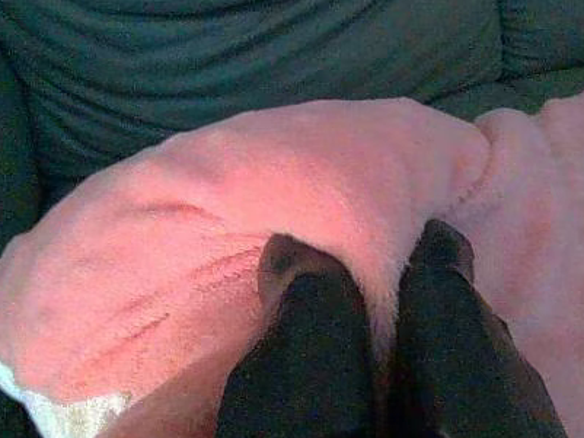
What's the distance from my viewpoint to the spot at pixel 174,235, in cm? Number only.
11.8

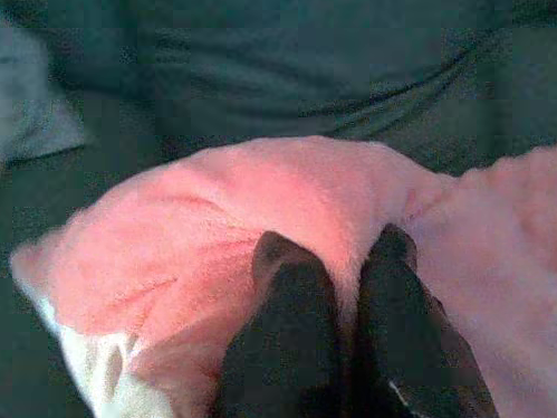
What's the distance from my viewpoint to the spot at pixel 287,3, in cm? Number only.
52.0

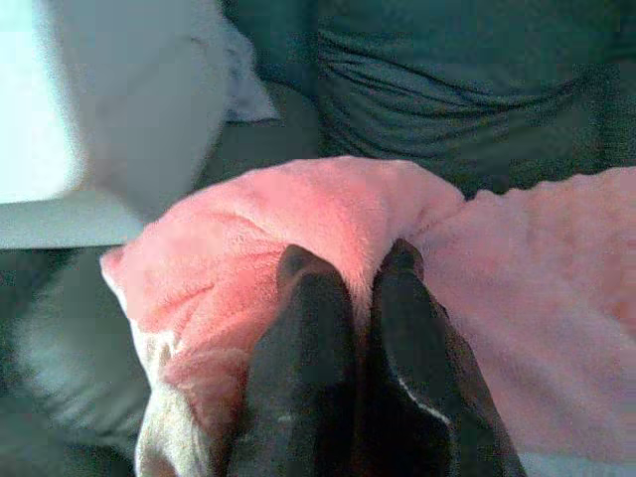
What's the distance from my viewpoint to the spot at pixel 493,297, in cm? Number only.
11.1

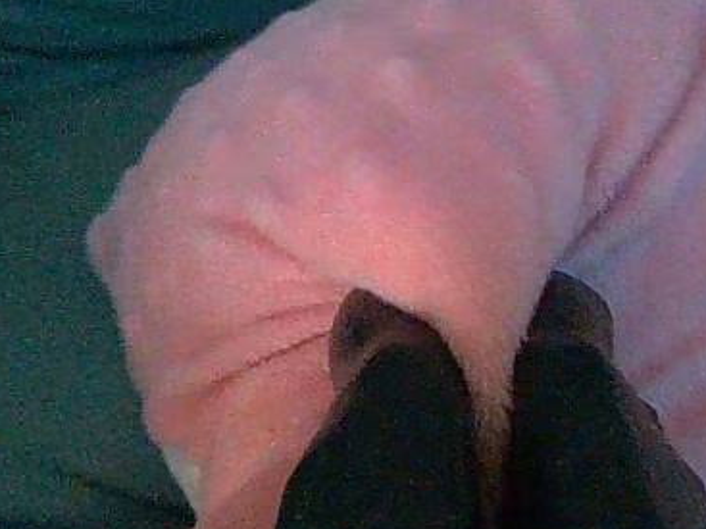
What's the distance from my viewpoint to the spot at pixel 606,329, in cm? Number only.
7.8

